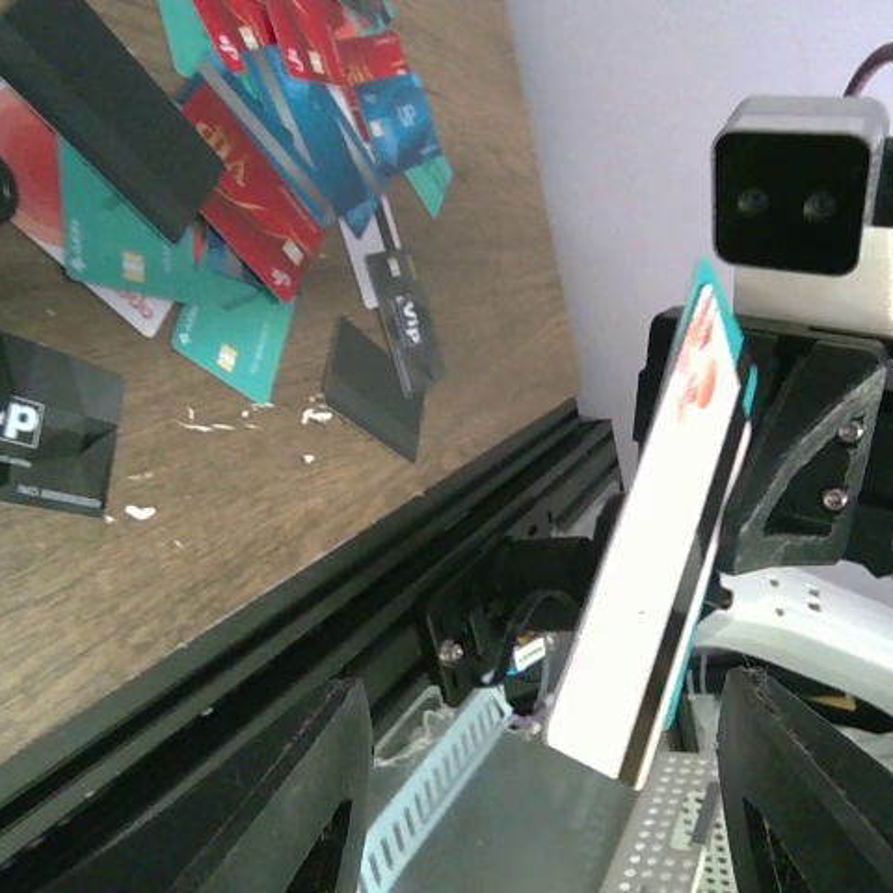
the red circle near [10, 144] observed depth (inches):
9
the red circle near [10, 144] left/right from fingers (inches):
7 left
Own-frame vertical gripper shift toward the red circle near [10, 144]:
up
